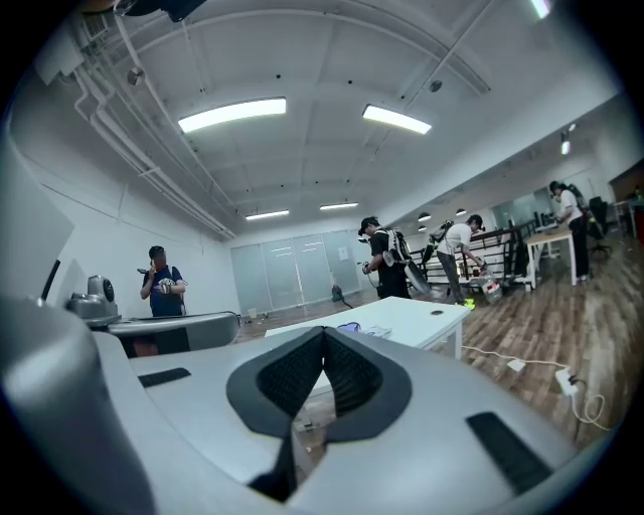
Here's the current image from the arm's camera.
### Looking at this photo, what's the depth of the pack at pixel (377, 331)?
546 mm

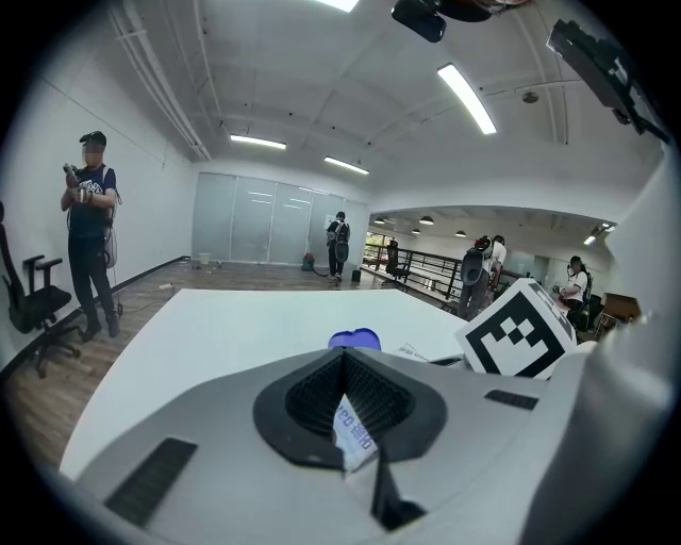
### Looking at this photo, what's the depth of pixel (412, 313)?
531 mm

